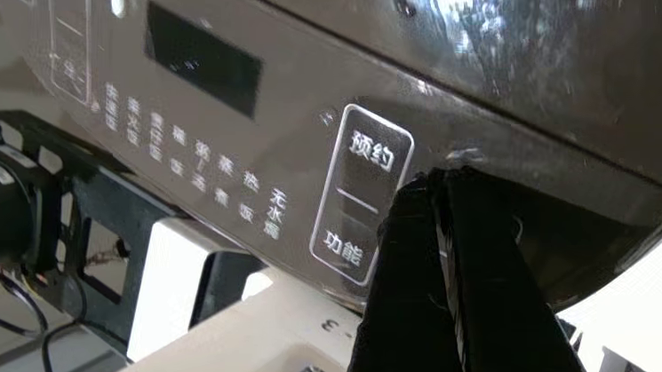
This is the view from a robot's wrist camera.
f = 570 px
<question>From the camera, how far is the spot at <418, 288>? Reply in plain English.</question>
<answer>About 9.7cm.</answer>
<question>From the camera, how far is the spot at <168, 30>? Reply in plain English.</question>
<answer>About 17.2cm.</answer>
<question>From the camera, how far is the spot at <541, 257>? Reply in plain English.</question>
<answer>About 12.7cm.</answer>
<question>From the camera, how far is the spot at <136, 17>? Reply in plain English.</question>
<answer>About 17.8cm.</answer>
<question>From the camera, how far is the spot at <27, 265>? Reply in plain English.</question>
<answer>About 53.3cm.</answer>
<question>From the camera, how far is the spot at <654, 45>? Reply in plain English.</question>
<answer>About 9.9cm.</answer>
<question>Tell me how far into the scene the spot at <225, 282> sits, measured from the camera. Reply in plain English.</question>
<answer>Roughly 43.7cm.</answer>
